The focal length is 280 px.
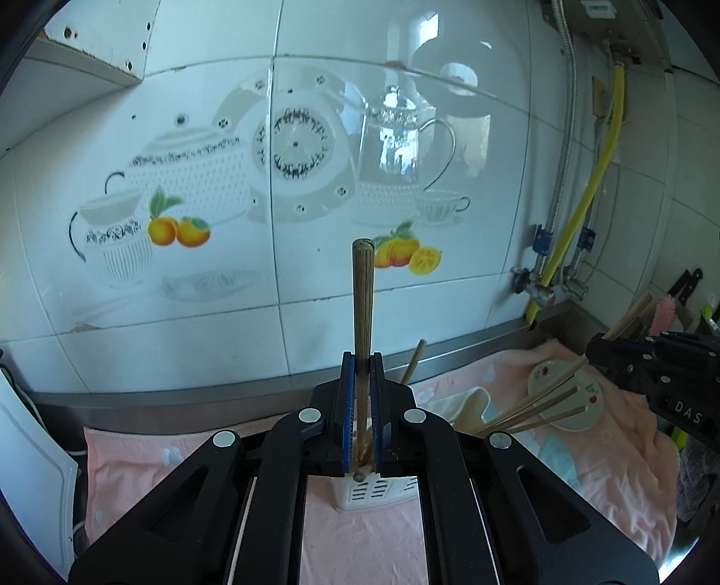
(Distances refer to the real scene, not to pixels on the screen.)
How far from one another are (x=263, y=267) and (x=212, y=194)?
3.51 inches

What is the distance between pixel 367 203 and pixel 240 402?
0.280 metres

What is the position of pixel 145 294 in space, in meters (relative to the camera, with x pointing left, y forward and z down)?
(0.226, 0.223, 0.003)

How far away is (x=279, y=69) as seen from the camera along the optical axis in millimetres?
175

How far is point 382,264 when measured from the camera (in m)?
0.312

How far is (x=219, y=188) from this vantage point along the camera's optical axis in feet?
0.689

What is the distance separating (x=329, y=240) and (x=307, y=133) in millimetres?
109

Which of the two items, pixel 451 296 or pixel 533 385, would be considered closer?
pixel 451 296

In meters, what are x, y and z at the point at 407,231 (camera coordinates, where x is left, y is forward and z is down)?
(-0.049, 0.302, -0.067)

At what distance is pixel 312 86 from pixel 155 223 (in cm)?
18.9

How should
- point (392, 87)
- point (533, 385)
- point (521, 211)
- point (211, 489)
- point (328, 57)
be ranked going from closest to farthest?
point (211, 489)
point (328, 57)
point (392, 87)
point (521, 211)
point (533, 385)

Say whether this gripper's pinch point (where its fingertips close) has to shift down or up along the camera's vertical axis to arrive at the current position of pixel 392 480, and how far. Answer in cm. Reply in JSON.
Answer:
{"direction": "down", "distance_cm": 15.6}

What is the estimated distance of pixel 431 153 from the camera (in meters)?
0.265

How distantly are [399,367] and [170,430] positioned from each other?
1.135 ft

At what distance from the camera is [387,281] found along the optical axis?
327 mm

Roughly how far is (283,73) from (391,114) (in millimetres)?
111

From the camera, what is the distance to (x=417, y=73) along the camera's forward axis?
0.213 metres

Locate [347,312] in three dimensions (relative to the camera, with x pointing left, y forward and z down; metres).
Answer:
(0.018, 0.327, 0.025)

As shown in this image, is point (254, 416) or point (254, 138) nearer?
point (254, 138)

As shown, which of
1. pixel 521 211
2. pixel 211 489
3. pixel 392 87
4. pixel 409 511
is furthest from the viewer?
pixel 521 211

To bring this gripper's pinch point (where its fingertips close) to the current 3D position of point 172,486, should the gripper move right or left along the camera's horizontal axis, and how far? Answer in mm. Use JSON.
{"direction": "left", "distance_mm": 43}

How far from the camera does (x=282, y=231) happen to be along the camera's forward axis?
25.3 centimetres

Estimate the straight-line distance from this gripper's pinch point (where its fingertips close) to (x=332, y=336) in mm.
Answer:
211

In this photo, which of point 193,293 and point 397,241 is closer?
point 193,293

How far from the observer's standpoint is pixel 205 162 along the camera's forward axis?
0.636 ft

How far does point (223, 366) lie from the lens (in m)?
0.301

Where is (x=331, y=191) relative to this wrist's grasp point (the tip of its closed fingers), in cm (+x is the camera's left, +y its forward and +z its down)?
(2.9, 12.1, -12.9)
